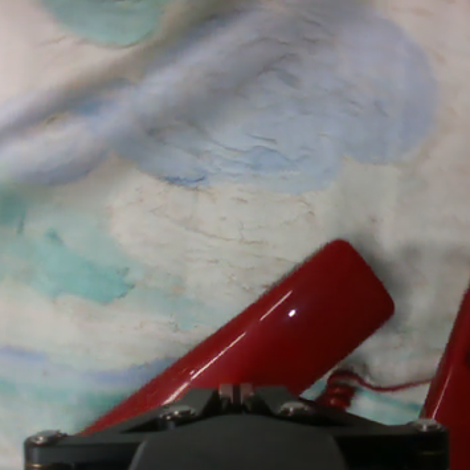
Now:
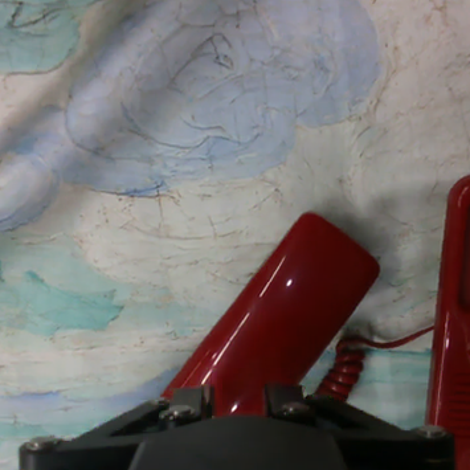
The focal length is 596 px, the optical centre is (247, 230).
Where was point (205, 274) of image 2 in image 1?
[226, 279]
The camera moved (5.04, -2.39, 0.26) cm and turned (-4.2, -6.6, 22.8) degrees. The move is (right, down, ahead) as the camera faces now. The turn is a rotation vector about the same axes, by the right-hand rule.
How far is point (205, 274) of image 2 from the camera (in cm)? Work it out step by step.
Same point in image 1: (226, 279)
Lens distortion: small
With the camera's turn undone = (226, 279) rotated by (4.2, 6.6, -22.8) degrees = (305, 227)
Parallax in x = 305 − 205 = 100 px
Pixels from centre = 305 − 247 = 58 px
Depth = (focal length × move right − pixels from centre × move ahead) ÷ parallax = (596 × 5.04 − 58 × 0.26) ÷ 100 = (3003.84 − 15.08) ÷ 100 = 2988.76 ÷ 100 = 29.9 cm
